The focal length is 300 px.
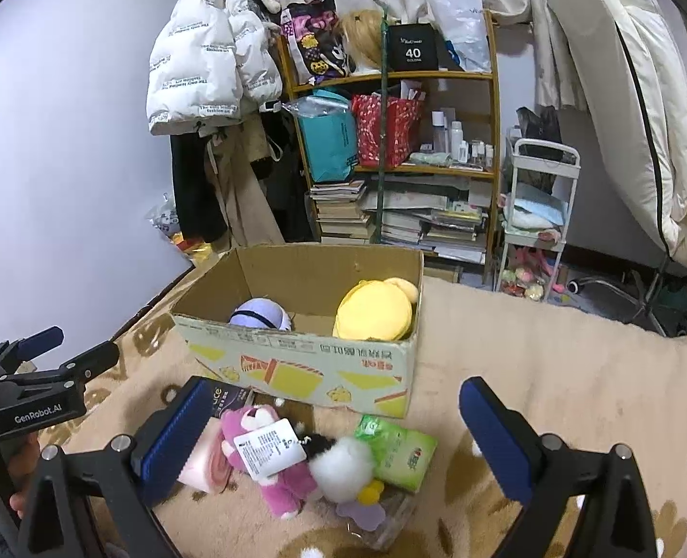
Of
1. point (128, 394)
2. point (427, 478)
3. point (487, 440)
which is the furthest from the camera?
point (128, 394)

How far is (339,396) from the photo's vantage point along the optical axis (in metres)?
0.268

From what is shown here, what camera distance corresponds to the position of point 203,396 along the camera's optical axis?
0.091m

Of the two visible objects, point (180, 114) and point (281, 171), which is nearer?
point (180, 114)

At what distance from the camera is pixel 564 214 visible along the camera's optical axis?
0.716 meters

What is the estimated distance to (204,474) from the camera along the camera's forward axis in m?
0.204

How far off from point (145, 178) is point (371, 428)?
128.6 centimetres

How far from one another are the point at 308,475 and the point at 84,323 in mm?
1234

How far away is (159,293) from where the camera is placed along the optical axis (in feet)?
3.946

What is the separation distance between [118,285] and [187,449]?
130.1cm

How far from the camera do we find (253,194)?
1.090 m

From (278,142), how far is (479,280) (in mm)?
970

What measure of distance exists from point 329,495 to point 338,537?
5.3 cm

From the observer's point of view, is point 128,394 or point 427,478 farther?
point 128,394

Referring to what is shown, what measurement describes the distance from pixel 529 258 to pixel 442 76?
723 mm

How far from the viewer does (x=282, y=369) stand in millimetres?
266

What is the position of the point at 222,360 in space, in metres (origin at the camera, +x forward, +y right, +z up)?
(0.289, -0.129, -0.086)

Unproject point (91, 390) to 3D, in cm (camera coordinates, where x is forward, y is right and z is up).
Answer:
(34.4, -43.3, -18.5)

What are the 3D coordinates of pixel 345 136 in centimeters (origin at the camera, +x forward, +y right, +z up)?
(91.5, 1.0, 47.5)

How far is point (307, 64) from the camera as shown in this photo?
0.805 m

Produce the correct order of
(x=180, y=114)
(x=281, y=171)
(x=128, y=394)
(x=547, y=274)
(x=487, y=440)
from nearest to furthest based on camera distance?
(x=487, y=440), (x=128, y=394), (x=180, y=114), (x=547, y=274), (x=281, y=171)

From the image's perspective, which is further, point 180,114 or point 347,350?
point 180,114

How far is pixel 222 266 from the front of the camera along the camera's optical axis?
0.356 meters
